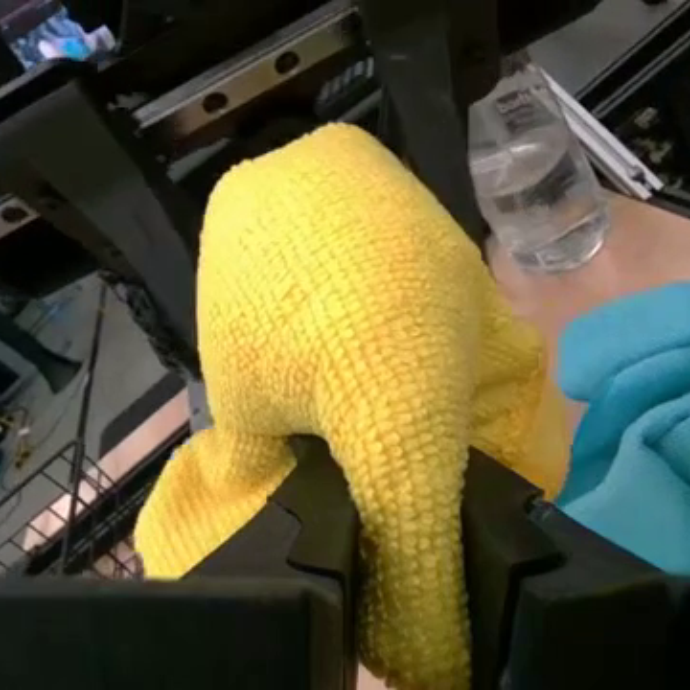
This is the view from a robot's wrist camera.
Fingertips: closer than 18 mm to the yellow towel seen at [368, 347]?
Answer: no
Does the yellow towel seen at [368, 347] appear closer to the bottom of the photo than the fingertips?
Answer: no
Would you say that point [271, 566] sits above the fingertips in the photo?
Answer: no
